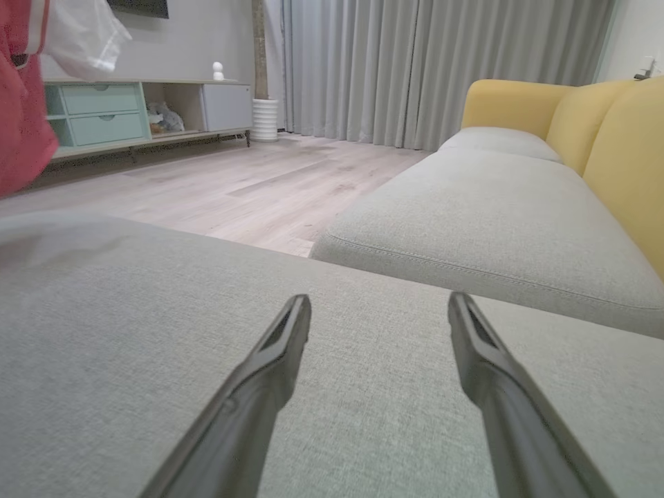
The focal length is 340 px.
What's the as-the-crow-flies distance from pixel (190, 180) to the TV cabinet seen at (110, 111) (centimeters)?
Roughly 53.3cm
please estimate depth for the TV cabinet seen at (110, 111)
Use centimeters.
Roughly 202.5cm
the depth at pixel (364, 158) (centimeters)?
Roughly 292.5cm
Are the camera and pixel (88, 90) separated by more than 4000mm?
No
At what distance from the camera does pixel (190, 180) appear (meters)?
Roughly 2.084m
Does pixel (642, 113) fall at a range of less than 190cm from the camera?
Yes
